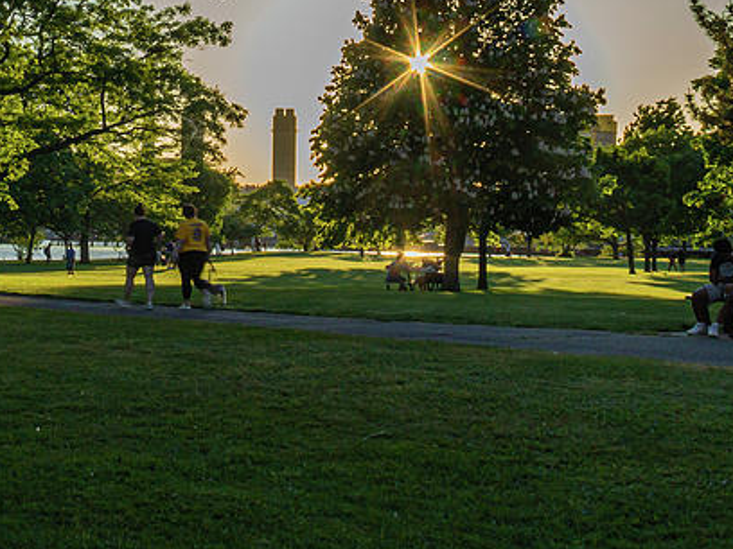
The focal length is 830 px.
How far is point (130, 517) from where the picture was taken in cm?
458

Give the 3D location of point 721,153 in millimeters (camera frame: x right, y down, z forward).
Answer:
(16435, -5829, 43351)

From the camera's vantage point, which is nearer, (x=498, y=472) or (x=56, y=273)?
(x=498, y=472)

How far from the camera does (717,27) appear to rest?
34.9 metres

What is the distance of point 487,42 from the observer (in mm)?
31500

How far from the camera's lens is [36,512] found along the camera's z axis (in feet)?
14.9

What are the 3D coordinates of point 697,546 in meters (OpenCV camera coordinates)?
(1.73, 1.46, 4.93)

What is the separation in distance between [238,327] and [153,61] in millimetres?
17629

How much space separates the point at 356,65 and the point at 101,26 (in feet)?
32.5

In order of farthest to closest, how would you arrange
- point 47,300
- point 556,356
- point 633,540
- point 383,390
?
point 47,300, point 556,356, point 383,390, point 633,540

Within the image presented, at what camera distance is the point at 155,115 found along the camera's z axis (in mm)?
29368

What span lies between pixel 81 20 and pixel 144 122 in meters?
5.00

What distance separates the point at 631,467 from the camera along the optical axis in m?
6.16

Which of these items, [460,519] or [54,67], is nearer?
[460,519]

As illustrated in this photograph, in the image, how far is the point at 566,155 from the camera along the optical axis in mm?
32073

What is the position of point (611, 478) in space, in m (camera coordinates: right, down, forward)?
(1.56, 1.34, 5.91)

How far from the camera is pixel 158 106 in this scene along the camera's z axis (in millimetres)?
28856

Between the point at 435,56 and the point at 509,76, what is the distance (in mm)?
2699

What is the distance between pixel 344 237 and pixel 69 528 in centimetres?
3036

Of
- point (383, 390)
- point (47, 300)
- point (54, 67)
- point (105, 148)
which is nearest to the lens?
point (383, 390)

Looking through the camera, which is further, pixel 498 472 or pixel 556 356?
pixel 556 356

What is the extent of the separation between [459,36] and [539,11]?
3.07 m

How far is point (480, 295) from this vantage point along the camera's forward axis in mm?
27522
